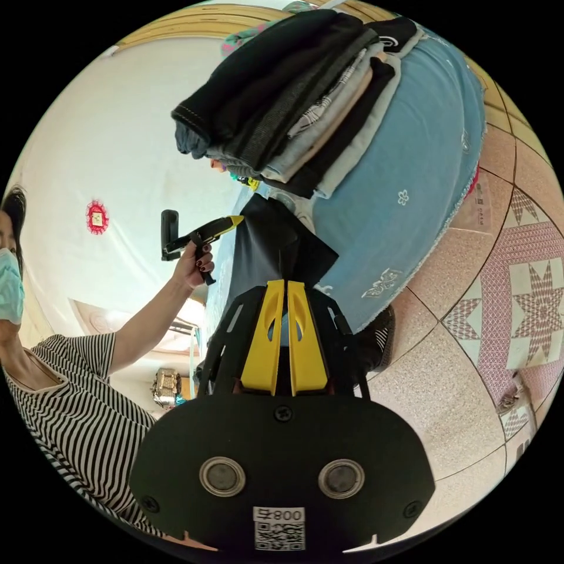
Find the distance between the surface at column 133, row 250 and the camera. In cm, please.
Roughly 104.8 cm
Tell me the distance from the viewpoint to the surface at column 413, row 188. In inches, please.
Roughly 8.4 in
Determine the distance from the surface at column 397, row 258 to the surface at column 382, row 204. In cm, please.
Roughly 15.6 cm
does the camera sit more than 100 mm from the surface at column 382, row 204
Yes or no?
Yes
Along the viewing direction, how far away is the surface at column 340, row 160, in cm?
Roughly 20.6 cm
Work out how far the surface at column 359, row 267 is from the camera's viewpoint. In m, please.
Roughly 0.319 m
